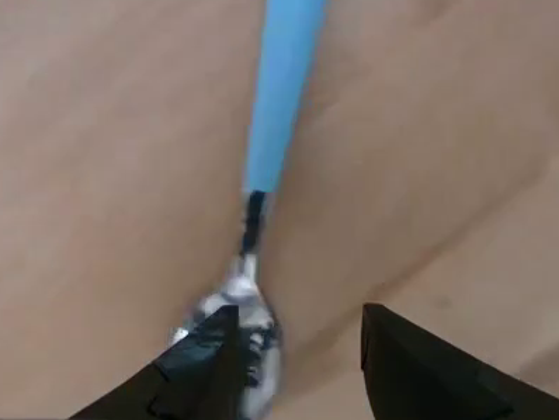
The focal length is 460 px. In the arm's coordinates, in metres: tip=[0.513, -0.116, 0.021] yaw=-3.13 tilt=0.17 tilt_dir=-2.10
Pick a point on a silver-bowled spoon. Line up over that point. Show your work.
Silver-bowled spoon: at (257, 231)
Where the gripper would land: (286, 305)
Offset right in the picture ≈ -0.008 m
Offset up in the picture ≈ 0.021 m
Picture right, in the arm's axes = (cos(yaw), sin(yaw)) = (cos(-3.13), sin(-3.13)) = (-1.000, -0.012)
Picture up, in the arm's axes = (-sin(yaw), cos(yaw)) = (0.012, -1.000)
Move = offset right × picture right + offset up × picture up = -0.008 × (-1.000, -0.012) + 0.021 × (0.012, -1.000) = (0.008, -0.021) m
New position = tip + move = (0.513, -0.116) + (0.008, -0.021) = (0.521, -0.137) m
Distance to move = √(0.008² + (-0.021)²) = 0.022 m
Lined up before moving (within 0.02 m)? 0.022 ≥ 0.02, so no
